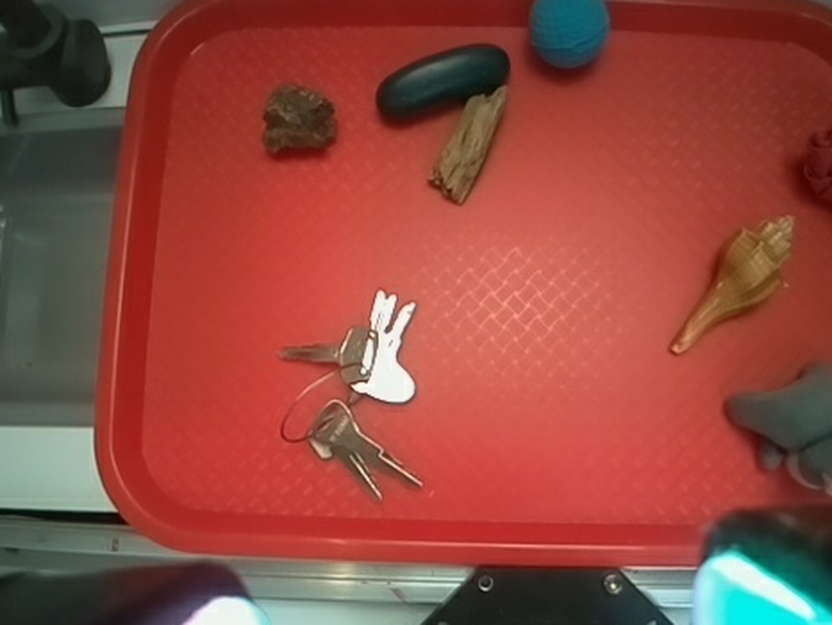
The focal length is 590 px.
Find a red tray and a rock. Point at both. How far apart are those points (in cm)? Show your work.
Red tray: pixel (143, 472), depth ≈ 29.9 cm
Rock: pixel (300, 118), depth ≈ 30.1 cm
Gap in the image plane ≈ 20.1 cm
Depth gap = 30.1 − 29.9 = 0.2 cm
Distance = √(gap in the image plane² + depth gap²) = √(20.1² + 0.2²) = 20.1 cm
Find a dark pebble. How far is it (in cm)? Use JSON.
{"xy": [440, 81], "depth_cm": 30.1}
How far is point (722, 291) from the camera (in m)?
0.30
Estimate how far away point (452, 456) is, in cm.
30.3
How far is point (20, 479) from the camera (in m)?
0.31
